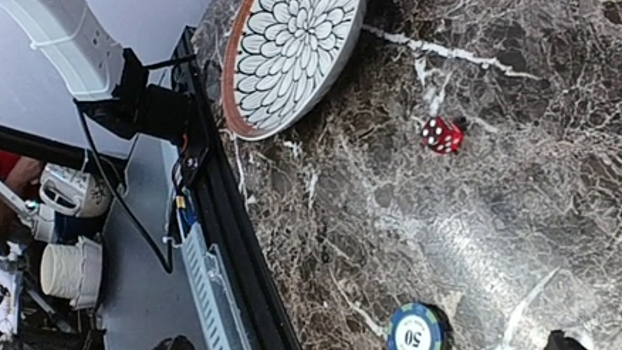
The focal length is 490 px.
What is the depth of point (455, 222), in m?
0.257
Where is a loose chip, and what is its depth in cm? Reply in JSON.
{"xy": [416, 336], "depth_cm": 24.5}
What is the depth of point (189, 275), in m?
0.484
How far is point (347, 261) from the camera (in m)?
0.313
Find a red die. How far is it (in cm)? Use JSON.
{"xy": [442, 135], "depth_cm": 26.2}
